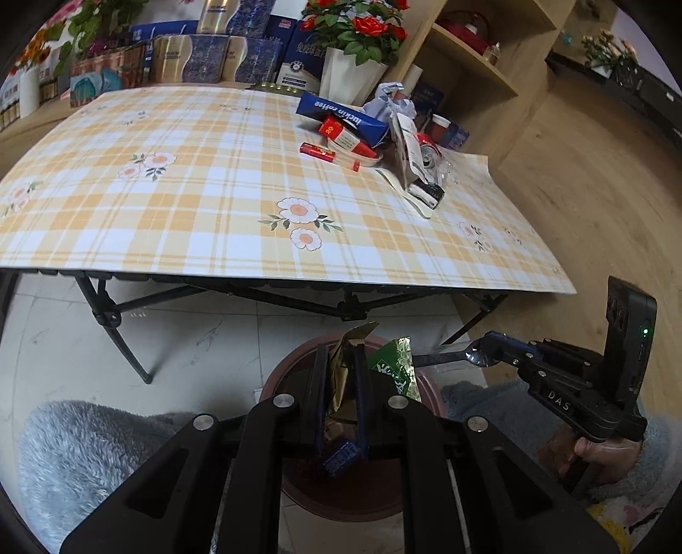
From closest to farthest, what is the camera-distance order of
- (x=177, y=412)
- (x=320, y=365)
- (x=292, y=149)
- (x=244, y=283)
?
(x=320, y=365), (x=244, y=283), (x=292, y=149), (x=177, y=412)

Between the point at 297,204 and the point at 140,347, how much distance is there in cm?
58.5

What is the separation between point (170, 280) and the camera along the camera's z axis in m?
0.154

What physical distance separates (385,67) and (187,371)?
0.951 metres

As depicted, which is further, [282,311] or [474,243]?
[282,311]

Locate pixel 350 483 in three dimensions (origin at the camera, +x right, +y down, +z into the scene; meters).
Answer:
(0.020, 0.345, 0.355)

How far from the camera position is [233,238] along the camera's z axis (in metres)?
0.189

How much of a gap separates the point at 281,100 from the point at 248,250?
481 mm

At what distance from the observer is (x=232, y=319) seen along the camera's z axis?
667mm

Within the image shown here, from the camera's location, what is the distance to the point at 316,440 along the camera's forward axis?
0.065 metres

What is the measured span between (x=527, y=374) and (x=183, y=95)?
676 millimetres

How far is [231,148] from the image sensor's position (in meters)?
0.270

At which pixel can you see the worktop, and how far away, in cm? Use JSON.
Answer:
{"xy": [191, 205], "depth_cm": 19.3}

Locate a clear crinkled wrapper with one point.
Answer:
[446, 172]

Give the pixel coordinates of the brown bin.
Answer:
(298, 481)

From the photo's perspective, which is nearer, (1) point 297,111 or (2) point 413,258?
(2) point 413,258

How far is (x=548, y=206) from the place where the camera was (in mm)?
633

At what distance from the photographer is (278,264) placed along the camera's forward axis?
7.44 inches

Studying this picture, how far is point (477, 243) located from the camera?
1.140 ft

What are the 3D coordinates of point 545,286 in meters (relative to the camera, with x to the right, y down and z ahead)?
(0.394, 0.006, 0.388)
